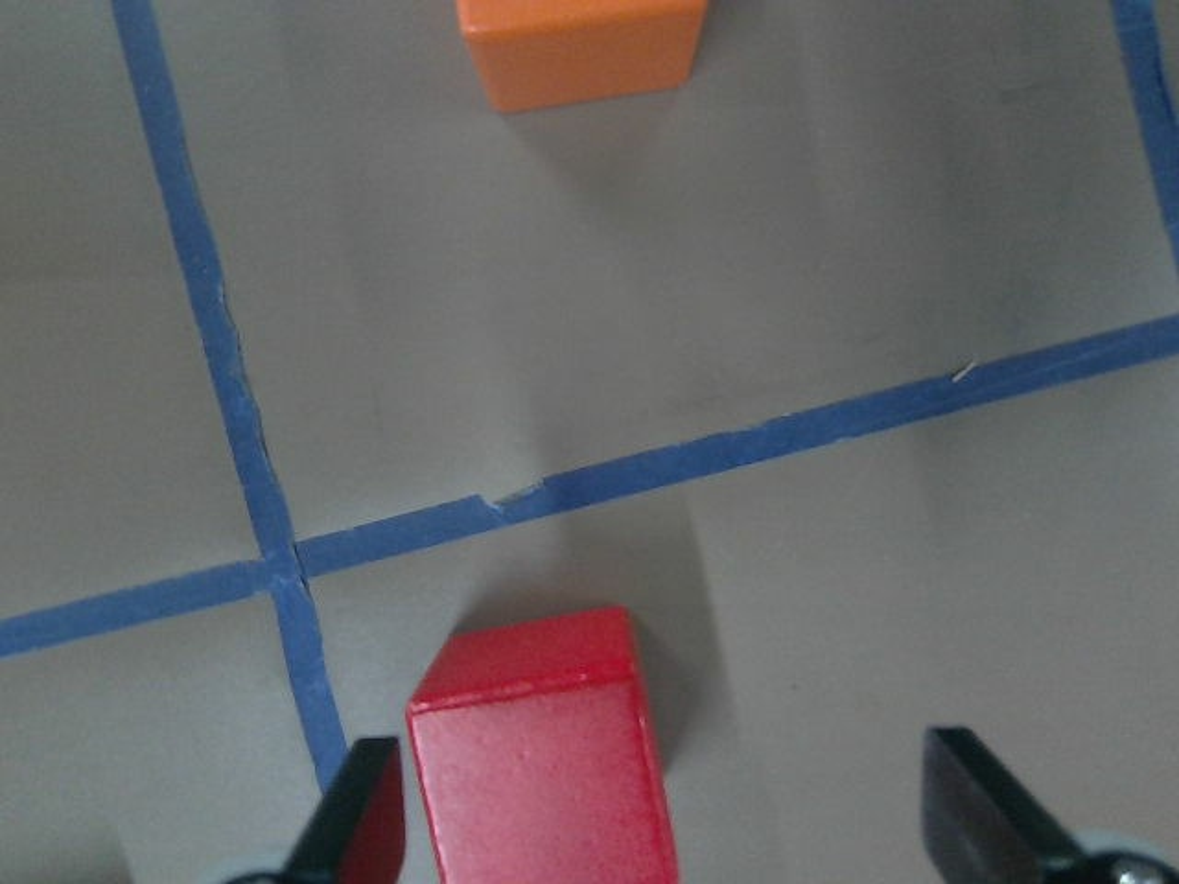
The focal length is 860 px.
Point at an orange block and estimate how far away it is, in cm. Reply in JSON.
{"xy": [579, 46], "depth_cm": 17.9}
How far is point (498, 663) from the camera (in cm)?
18.9
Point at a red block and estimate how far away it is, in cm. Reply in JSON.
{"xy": [533, 748], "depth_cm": 17.2}
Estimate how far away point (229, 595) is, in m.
0.221
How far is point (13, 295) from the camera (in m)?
0.217
